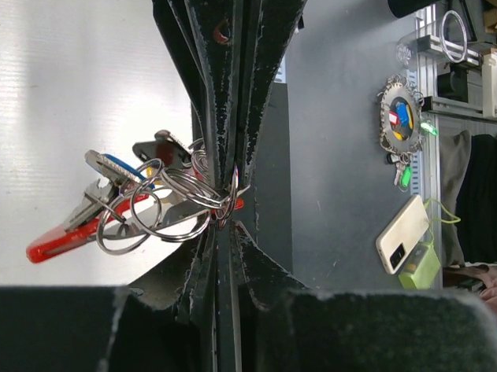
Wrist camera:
Q: lateral offset of the metal sheet located at (x=34, y=79) from the end effector's fingertips. Give it in centimeters. Write numbers in words.
eighteen centimetres left

Along the gripper's axis, how far is the metal sheet located at (x=34, y=79) ahead of the jaws in centimeters? Write numbers in words.
twenty-one centimetres

